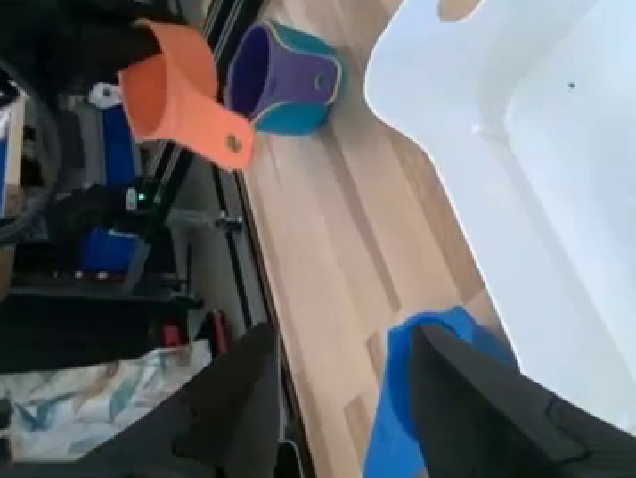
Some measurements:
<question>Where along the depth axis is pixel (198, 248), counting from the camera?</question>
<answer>Roughly 119.9 inches</answer>
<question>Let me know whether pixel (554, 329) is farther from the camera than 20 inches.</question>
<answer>No</answer>
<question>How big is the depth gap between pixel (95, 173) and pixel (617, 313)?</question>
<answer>Roughly 88.4 inches</answer>
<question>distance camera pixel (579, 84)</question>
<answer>Roughly 10.1 inches</answer>
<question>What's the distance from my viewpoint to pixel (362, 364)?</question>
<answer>Roughly 14.8 inches</answer>
